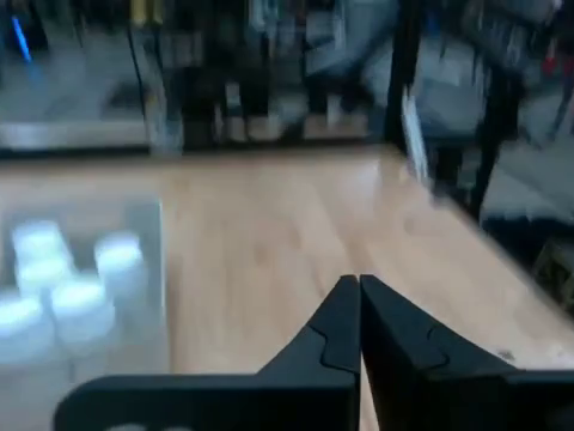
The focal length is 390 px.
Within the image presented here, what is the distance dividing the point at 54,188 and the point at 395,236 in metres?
0.469

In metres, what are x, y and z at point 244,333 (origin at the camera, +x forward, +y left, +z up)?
(0.348, 0.037, -0.105)

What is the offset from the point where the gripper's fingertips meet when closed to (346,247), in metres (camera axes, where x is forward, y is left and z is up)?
(0.344, -0.051, -0.017)

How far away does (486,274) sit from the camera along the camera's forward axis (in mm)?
410

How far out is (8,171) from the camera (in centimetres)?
60.4

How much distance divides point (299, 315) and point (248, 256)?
0.336ft

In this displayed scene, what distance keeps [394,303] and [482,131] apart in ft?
2.694

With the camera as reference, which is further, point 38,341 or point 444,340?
point 38,341

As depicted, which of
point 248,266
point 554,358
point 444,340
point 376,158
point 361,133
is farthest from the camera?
point 361,133

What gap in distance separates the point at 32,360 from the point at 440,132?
28.77 inches

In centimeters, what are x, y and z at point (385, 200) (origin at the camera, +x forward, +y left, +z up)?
(54.1, -14.1, 2.1)

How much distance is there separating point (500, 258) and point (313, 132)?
41.1 centimetres

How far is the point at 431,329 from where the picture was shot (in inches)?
2.73

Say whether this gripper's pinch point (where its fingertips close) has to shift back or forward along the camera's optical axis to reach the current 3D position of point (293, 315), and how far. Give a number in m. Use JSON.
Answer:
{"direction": "forward", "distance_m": 0.257}

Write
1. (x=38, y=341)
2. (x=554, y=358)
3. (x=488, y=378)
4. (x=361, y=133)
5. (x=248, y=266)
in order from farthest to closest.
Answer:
(x=361, y=133) > (x=248, y=266) > (x=554, y=358) > (x=38, y=341) > (x=488, y=378)

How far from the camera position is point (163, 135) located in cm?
70.0

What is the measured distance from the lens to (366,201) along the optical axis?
21.17 inches

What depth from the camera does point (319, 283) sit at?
0.401m

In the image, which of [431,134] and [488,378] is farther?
[431,134]

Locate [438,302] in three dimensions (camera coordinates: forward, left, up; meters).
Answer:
(0.376, -0.152, -0.087)

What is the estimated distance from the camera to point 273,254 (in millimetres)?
441

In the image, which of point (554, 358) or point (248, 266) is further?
point (248, 266)

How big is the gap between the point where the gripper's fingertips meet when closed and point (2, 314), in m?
0.262

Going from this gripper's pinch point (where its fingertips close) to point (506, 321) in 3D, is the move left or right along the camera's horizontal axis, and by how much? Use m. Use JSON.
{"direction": "right", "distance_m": 0.192}

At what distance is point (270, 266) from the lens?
0.423m

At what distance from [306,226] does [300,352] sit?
0.422 metres

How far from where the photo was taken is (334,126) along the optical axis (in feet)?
2.486
